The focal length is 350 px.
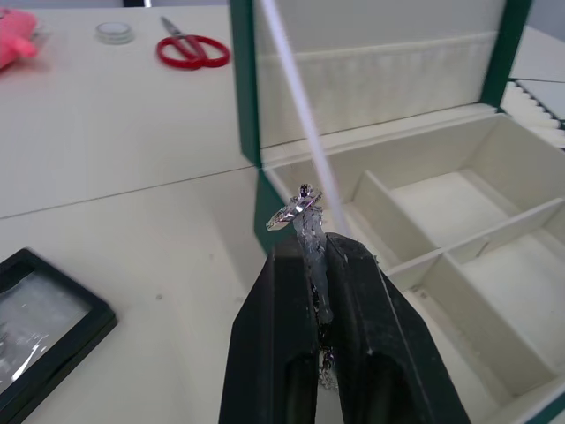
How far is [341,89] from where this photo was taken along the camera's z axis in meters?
0.241

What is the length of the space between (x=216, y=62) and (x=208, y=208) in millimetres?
233

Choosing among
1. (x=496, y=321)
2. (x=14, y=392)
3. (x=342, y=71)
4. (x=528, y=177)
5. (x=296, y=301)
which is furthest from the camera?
(x=528, y=177)

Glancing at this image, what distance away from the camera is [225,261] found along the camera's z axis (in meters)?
0.232

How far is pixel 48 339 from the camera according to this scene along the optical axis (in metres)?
0.183

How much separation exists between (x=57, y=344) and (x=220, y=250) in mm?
104

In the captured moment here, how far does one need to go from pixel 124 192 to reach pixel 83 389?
0.141 m

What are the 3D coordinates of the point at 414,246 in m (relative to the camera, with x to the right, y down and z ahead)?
(0.086, 0.024, 0.228)

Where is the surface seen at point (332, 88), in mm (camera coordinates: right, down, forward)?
(34, -83, 237)

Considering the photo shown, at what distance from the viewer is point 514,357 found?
0.181 metres

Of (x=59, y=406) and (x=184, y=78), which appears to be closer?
(x=59, y=406)

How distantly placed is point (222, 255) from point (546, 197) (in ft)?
0.844

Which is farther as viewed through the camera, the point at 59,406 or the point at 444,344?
the point at 444,344

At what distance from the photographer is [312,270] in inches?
3.25

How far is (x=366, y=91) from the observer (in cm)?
25.3

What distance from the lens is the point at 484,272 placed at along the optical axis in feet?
0.792

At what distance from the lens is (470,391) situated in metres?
0.186

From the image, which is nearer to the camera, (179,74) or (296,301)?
(296,301)

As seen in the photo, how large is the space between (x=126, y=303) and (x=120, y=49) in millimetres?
352

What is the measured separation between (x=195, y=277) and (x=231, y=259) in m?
0.027

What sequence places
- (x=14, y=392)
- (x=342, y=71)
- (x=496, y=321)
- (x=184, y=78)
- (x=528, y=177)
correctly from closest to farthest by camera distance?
1. (x=14, y=392)
2. (x=496, y=321)
3. (x=342, y=71)
4. (x=528, y=177)
5. (x=184, y=78)

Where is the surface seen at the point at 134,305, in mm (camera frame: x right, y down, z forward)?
(-87, 56, 203)

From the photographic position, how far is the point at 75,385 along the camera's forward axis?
0.561 feet
